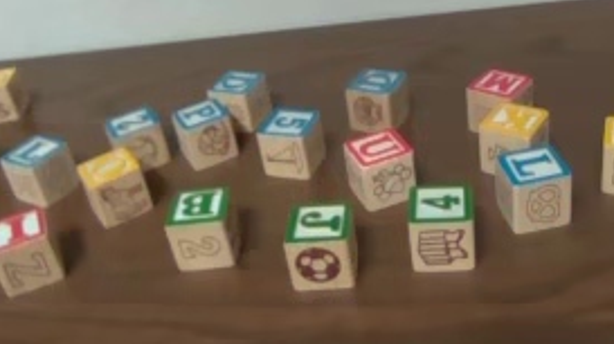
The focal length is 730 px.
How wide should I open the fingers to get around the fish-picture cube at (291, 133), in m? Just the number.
0.037
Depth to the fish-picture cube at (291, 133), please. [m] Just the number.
0.420
